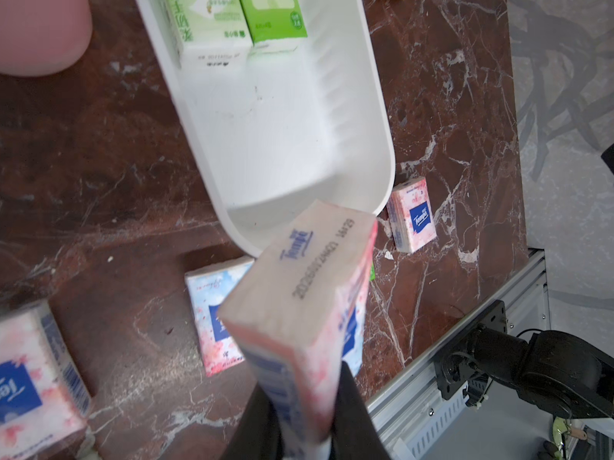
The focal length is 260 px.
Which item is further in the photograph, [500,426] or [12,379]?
[500,426]

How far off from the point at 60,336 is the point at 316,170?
230mm

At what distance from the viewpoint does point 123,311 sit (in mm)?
188

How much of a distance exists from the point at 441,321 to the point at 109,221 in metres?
0.42

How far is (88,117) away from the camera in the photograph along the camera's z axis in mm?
174

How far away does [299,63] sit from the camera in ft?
0.82

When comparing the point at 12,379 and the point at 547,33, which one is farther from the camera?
the point at 547,33

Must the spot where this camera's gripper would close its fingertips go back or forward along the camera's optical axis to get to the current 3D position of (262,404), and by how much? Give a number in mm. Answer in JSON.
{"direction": "back", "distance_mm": 25}

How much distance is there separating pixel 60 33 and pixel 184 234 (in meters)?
0.13

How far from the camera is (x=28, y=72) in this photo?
153mm

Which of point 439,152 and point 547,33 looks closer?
point 439,152

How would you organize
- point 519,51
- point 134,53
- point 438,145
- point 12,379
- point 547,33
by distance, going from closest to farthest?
point 12,379, point 134,53, point 438,145, point 547,33, point 519,51

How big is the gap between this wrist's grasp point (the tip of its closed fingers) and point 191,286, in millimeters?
125

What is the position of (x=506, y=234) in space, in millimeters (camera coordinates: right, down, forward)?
(378, 7, 492)

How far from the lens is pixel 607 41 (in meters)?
0.43

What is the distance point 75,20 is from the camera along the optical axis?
0.478ft

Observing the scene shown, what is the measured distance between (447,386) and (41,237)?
0.49m

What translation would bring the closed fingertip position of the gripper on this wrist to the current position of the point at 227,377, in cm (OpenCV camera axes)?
(-7.0, 7.2, 13.3)

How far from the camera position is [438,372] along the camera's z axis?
38.3 cm

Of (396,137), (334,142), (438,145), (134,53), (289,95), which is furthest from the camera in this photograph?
(438,145)

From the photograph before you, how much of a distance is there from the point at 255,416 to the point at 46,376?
0.518ft

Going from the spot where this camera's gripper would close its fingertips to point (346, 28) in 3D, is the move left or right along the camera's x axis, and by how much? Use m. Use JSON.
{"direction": "right", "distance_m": 0.034}

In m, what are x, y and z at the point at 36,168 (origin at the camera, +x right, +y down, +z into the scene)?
(-0.171, -0.037, 0.162)

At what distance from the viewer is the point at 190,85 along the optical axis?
0.20 meters

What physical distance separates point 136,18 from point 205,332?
0.22m

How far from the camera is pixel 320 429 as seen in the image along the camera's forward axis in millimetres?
66

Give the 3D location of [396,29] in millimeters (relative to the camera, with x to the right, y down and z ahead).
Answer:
(113, -237, 324)
